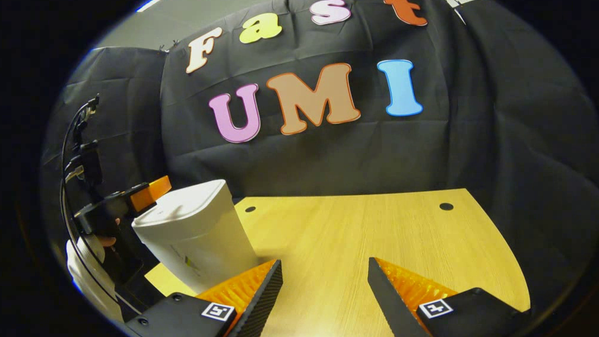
I need to know if the bin at x=194, y=230 is closer than 41 cm to the camera. Yes
the depth at the spot at x=371, y=186? Tell me briefly. Roughly 85.4 cm from the viewpoint.
Can you tell how far the spot at x=298, y=91 is from the camera? Tell me briefly. Approximately 82.1 cm.
Work out how far the spot at x=393, y=114 is from the camera's viewpoint. Tell me briefly. Estimated at 74.0 cm.
How much more remote from the camera is the spot at x=322, y=73 than the spot at x=447, y=209? Tell me briefly. 23.2 cm behind.
Depth reading at the spot at x=186, y=146? Tell me briefly. About 105.7 cm.
